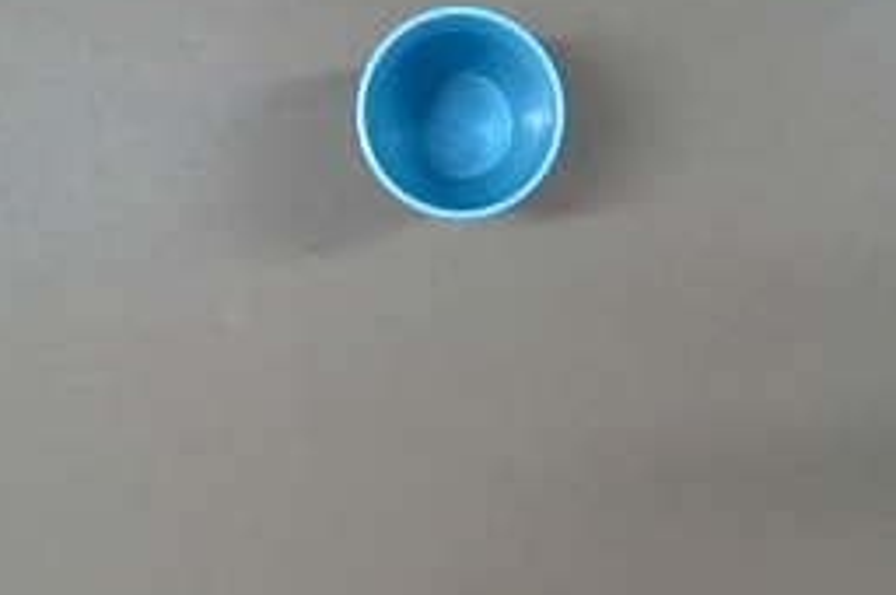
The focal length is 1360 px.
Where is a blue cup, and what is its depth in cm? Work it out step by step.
Position in the image: (456, 89)
Edges: (358, 113), (565, 113)
Apparent size = 565 − 358 = 207 px
Actual size ≈ 8.3 cm
Distance from the camera = focal length × actual size ÷ apparent size = 1360 × 8.3 ÷ 207 = 54.5 cm
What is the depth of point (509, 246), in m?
0.61
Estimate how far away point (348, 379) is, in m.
0.62
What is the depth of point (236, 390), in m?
0.62
